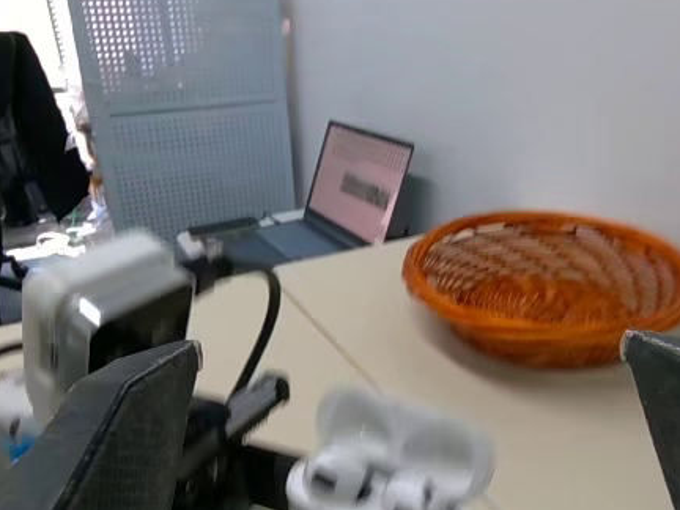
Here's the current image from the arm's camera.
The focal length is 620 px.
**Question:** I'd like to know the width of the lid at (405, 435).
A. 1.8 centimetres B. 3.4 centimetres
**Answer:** A.

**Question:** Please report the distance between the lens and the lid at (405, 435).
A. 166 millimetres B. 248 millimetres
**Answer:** A.

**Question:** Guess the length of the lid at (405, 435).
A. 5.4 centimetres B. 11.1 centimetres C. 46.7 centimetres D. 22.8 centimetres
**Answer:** A.

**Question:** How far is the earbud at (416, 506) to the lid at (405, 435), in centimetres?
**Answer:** 1.9 centimetres

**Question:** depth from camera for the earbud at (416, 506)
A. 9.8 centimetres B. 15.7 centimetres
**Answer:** B.

